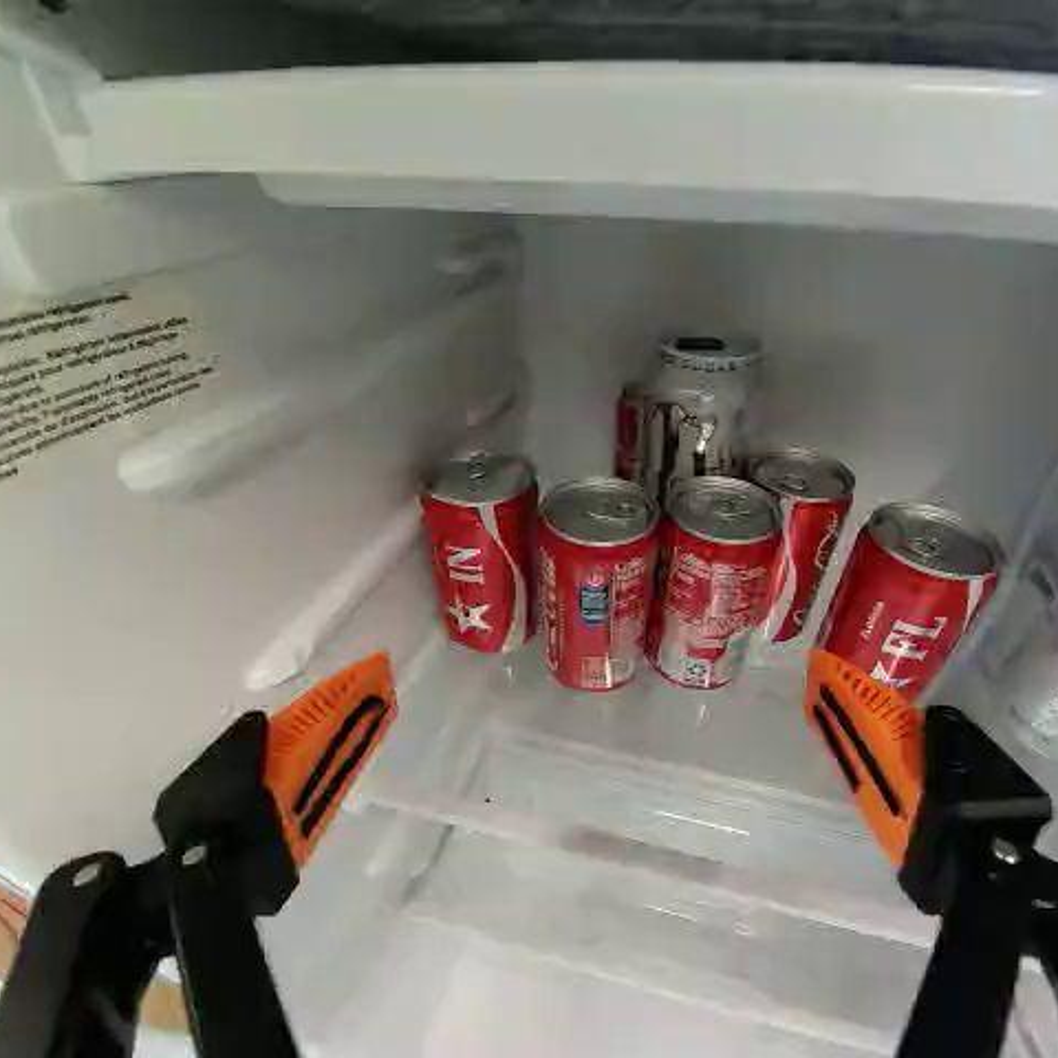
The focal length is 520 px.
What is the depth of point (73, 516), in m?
0.127
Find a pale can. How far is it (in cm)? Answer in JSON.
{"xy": [481, 494], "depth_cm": 24.3}
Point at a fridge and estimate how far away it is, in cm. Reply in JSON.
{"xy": [247, 258], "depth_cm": 16.0}
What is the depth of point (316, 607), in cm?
21.3
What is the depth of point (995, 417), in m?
0.337
